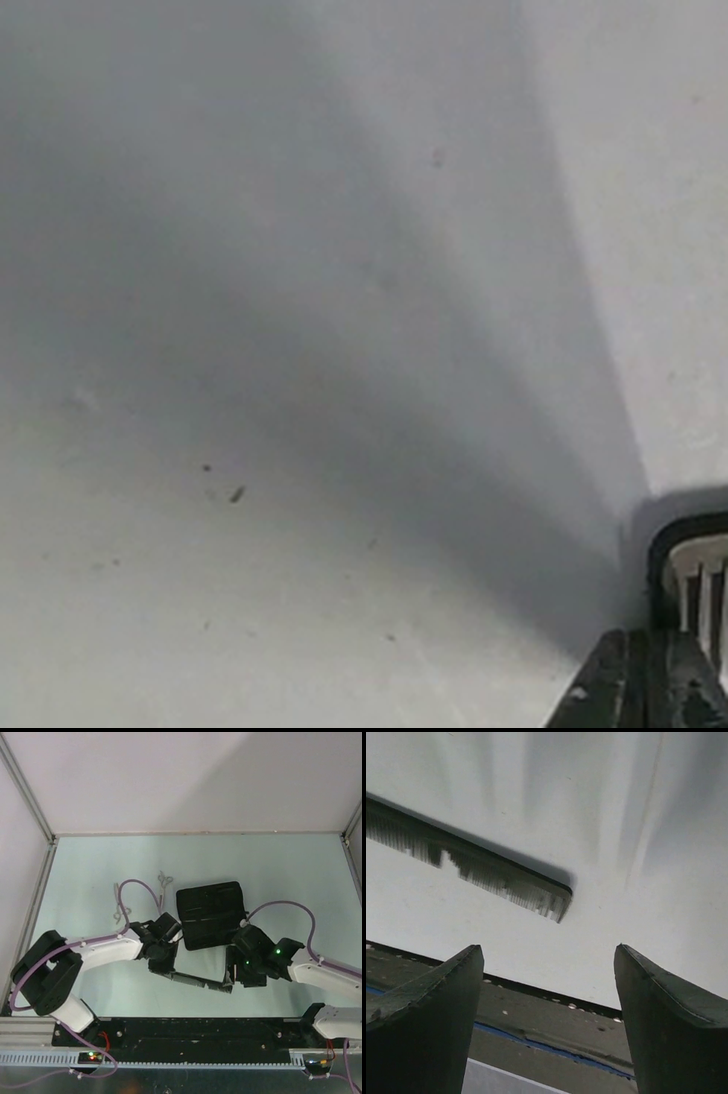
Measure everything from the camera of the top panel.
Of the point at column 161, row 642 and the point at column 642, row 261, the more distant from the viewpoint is the point at column 161, row 642.
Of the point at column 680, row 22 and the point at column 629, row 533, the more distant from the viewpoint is the point at column 629, row 533.
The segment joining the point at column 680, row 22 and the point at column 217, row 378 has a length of 53 mm.
